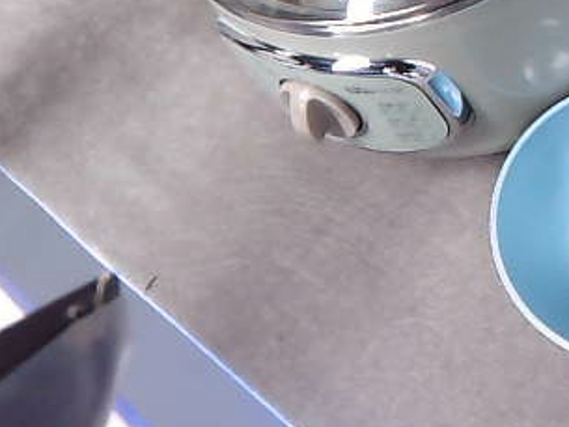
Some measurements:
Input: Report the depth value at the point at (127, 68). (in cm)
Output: 55.2 centimeters.
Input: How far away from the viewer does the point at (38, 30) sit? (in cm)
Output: 60.5 centimeters.
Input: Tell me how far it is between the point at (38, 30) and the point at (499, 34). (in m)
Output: 0.392 meters.
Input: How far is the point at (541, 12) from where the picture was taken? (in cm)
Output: 30.4 centimeters.
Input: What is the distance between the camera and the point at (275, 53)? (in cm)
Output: 35.6 centimeters.
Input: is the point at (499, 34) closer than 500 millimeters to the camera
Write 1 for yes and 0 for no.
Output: 1
